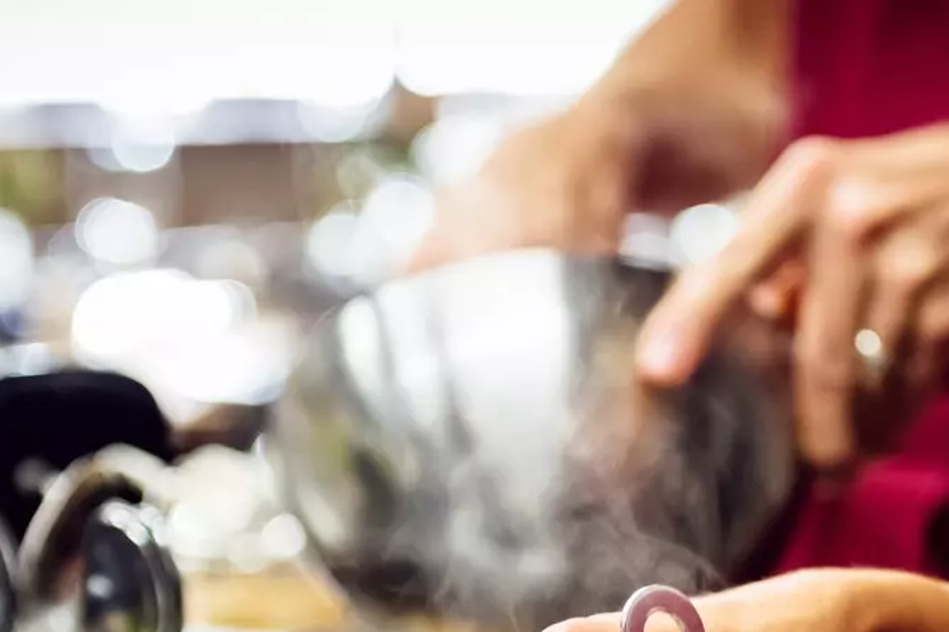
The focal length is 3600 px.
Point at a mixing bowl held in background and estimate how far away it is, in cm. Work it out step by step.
Position in the image: (521, 454)
Edges: (272, 467), (787, 440)
Apparent span = √((787 - 272)² + (467 - 440)²) = 516 px
Physical span ≈ 19.2 cm
Depth = focal length × physical span / apparent span = 3600 × 19.2 / 516 = 134.0 cm
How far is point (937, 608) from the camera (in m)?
1.092
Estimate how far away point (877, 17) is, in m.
1.827
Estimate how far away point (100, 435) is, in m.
1.545
